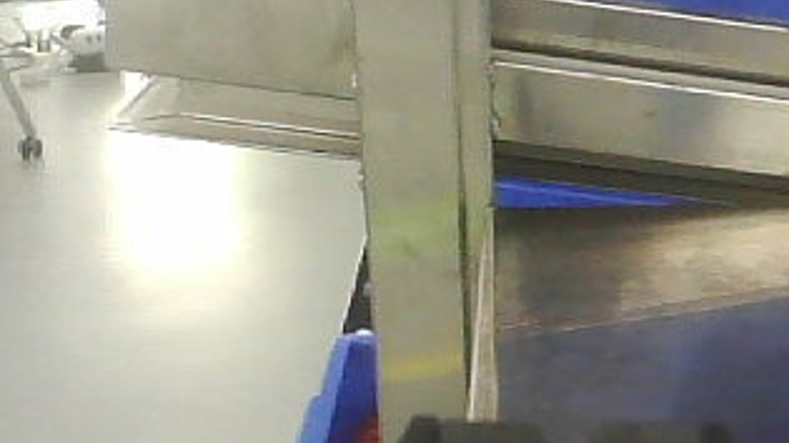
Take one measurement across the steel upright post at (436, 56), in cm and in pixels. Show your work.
Physical size ≈ 6.1 cm
Edges: (357, 60), (489, 54)
Apparent size = sqrt((489 - 357)^2 + (60 - 54)^2) = 132 px
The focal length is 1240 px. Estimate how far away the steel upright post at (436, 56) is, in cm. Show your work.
Depth = focal length * physical size / apparent size = 1240 * 6.1 / 132 = 57.3 cm
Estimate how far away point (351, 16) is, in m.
0.60
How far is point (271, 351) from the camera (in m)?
2.02
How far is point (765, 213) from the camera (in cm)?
59.9
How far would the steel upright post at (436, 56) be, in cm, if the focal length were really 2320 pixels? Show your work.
Depth = focal length * physical size / apparent size = 2320 * 6.1 / 132 = 107.2 cm
